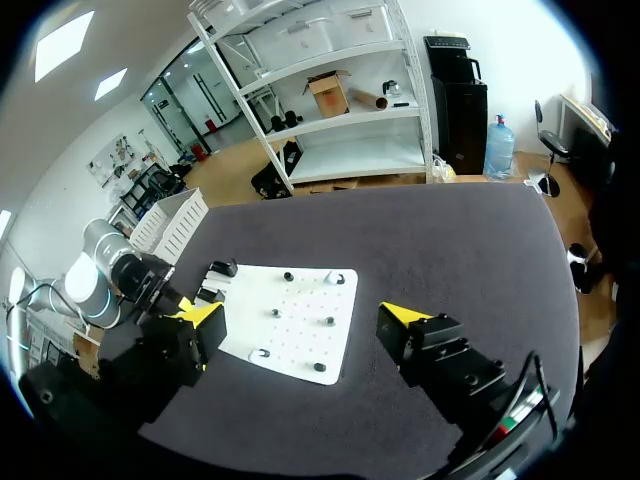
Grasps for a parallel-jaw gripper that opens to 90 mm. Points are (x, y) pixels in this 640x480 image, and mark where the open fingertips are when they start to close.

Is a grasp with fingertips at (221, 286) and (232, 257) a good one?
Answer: Yes

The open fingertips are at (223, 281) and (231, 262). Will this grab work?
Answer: Yes

